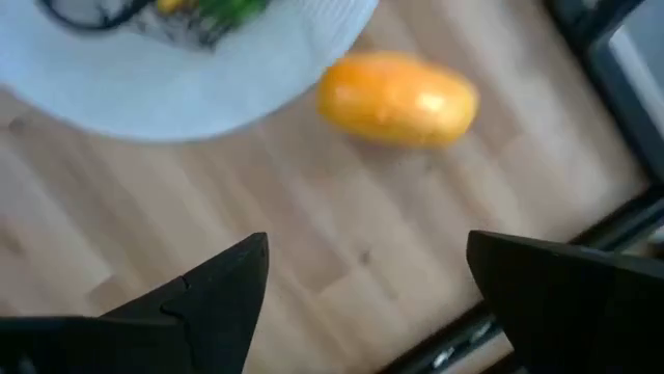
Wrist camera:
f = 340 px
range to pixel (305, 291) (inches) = 11.3
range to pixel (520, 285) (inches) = 3.2
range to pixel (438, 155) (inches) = 10.9
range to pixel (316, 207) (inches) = 11.0
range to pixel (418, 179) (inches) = 11.0
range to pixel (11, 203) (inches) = 10.7
